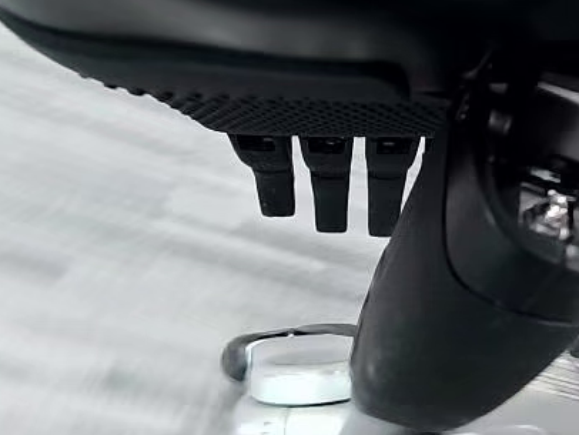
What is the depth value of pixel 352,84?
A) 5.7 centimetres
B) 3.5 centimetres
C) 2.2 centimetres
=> A
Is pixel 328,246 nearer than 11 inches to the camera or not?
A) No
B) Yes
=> A
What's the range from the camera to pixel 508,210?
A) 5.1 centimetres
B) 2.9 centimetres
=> A
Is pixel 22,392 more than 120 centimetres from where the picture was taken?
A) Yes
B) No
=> B
